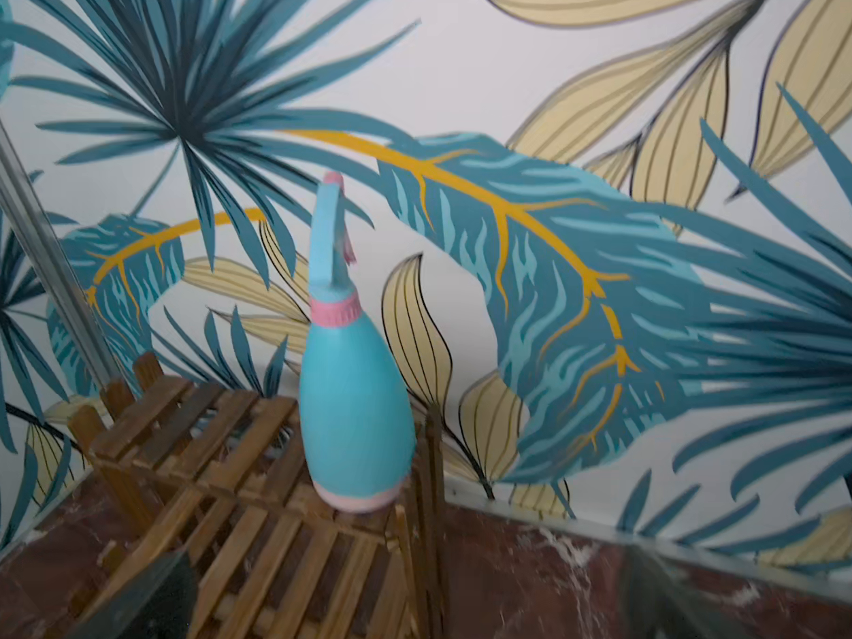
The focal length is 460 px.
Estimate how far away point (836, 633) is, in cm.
48.9
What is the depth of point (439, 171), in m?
0.460
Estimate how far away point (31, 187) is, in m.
0.648
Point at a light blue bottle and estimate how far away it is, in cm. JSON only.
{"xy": [358, 423], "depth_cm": 29.5}
